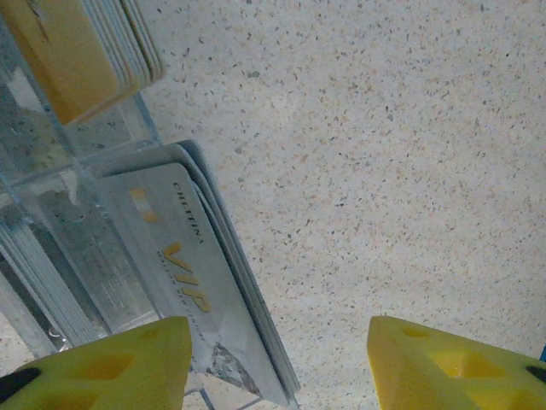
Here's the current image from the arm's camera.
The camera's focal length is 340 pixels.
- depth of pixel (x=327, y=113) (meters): 0.214
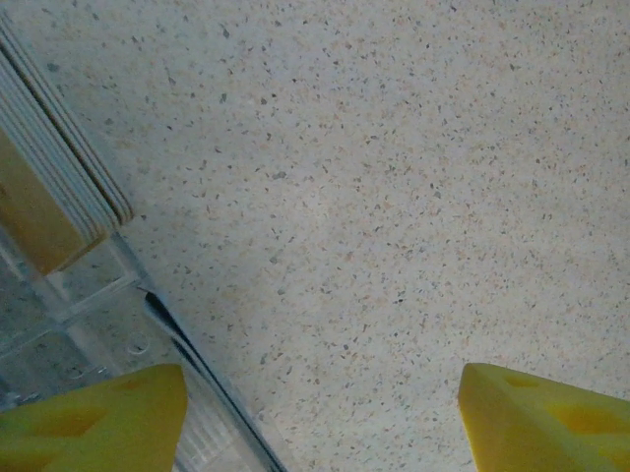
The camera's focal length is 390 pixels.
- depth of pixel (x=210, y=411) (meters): 0.193
